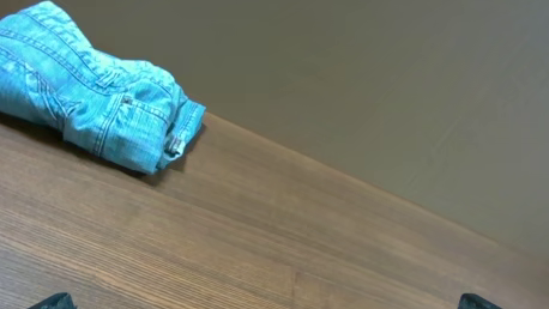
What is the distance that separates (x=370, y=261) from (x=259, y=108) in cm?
28.1

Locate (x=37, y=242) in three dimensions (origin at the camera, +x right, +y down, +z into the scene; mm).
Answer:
(-178, 66, 285)

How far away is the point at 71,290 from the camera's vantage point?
26.3 centimetres

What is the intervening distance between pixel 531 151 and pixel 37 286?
66.1 cm

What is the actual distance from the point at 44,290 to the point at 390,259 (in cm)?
38.1

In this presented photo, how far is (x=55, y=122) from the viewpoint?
0.38m

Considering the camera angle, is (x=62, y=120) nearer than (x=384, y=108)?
Yes

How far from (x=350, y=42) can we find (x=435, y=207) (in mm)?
320

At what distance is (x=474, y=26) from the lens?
1.718 ft

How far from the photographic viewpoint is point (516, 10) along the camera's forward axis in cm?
51.0

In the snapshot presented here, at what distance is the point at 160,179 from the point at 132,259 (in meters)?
0.12

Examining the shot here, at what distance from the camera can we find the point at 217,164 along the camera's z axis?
0.50 meters

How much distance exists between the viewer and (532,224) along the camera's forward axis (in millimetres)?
662

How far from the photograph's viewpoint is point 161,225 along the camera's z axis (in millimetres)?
359

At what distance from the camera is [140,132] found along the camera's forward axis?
394mm

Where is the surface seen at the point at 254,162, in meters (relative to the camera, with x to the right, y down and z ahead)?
(-0.028, 0.011, 0.542)

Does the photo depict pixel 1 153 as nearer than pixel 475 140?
Yes

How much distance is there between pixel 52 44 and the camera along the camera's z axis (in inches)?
16.74

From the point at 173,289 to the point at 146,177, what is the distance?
14.4 cm

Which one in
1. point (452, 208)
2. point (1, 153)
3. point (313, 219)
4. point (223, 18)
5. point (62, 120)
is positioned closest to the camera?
point (1, 153)

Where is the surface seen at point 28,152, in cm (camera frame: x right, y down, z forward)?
(-23.3, -0.2, 36.2)

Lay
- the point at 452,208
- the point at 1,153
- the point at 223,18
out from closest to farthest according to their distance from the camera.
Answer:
the point at 1,153 < the point at 223,18 < the point at 452,208
